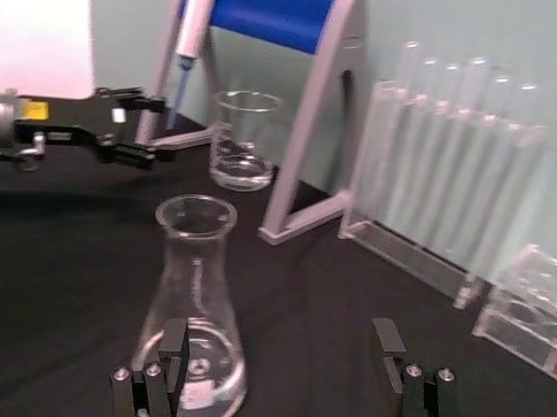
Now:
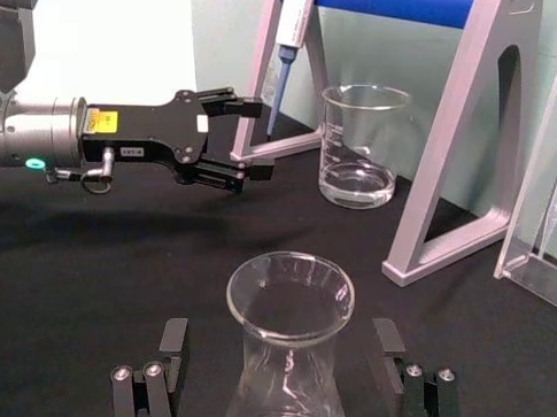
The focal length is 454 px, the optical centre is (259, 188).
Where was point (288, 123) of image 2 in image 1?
[185, 121]
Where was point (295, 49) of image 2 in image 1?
[192, 59]
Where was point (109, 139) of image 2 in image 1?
[40, 125]
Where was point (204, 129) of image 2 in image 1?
[121, 120]
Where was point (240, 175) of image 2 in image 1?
[151, 156]
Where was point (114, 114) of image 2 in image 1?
[44, 104]
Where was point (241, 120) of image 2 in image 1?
[148, 114]
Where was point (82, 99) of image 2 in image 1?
[14, 91]
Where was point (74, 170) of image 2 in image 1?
[4, 151]
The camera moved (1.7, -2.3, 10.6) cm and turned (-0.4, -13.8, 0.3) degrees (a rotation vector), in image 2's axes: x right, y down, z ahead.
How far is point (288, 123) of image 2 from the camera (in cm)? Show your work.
Same point in image 1: (185, 121)
Lens distortion: small
Corrected for the turn = (185, 121) rotated by (0.4, 13.8, -0.3) degrees = (295, 119)
Parallax in x = 295 - 288 = 7 px, too small to triangulate
Estimated depth: about 72.5 cm
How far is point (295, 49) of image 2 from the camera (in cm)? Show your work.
Same point in image 1: (192, 59)
Lens distortion: small
Corrected for the turn = (192, 59) rotated by (0.4, 13.8, -0.3) degrees = (301, 56)
Parallax in y = 56 - 49 = 7 px, too small to triangulate
Estimated depth: about 48.0 cm
